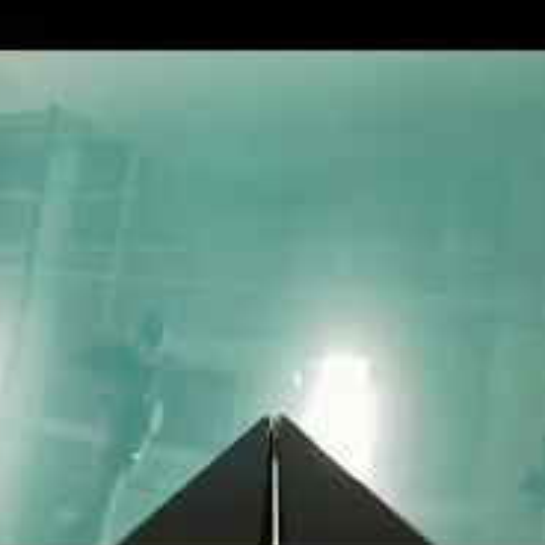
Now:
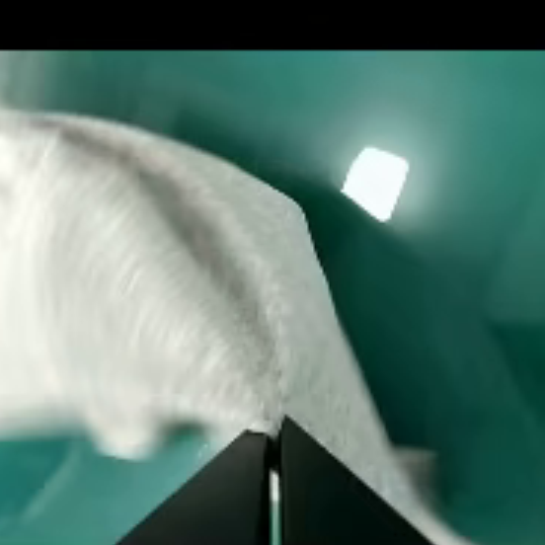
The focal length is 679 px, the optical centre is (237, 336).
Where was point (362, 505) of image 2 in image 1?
on the gripper
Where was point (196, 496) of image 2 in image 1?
on the gripper
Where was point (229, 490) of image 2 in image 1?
on the gripper
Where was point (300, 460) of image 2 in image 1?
on the gripper
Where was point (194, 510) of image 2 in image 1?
on the gripper
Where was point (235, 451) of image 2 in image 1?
on the gripper
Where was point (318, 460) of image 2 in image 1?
on the gripper
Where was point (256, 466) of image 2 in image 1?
on the gripper
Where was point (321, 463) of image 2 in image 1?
on the gripper
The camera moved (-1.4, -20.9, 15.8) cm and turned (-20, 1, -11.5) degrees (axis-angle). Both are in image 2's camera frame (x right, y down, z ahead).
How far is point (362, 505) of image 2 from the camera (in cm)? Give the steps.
Same point in image 1: it moves with the camera, so can't triangulate
Estimated depth: about 11.6 cm
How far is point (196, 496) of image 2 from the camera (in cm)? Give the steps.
Same point in image 1: it moves with the camera, so can't triangulate
Estimated depth: about 12.2 cm
